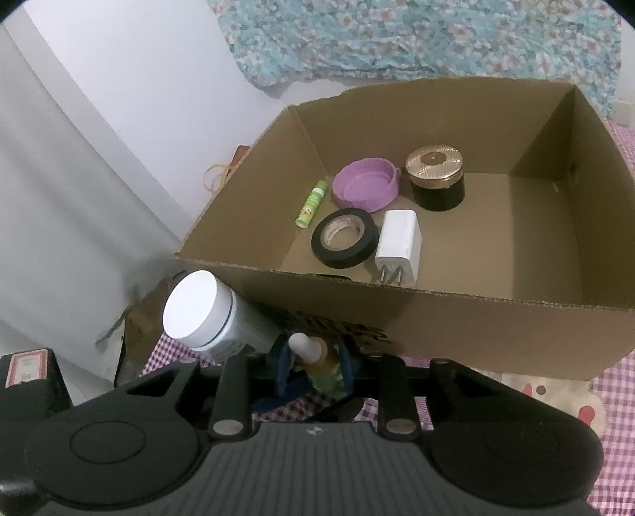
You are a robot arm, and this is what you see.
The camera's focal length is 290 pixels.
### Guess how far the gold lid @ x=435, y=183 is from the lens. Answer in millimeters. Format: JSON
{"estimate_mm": 233}

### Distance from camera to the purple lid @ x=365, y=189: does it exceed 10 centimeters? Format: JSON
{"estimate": true}

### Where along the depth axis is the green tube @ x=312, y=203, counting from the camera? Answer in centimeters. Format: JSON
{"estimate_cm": 32.6}

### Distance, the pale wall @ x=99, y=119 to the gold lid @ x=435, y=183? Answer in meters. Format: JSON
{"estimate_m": 0.808}

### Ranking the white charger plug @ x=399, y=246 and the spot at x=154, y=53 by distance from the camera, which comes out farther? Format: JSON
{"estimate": "spot at x=154, y=53"}

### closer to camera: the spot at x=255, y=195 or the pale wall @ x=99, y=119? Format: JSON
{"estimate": "spot at x=255, y=195"}

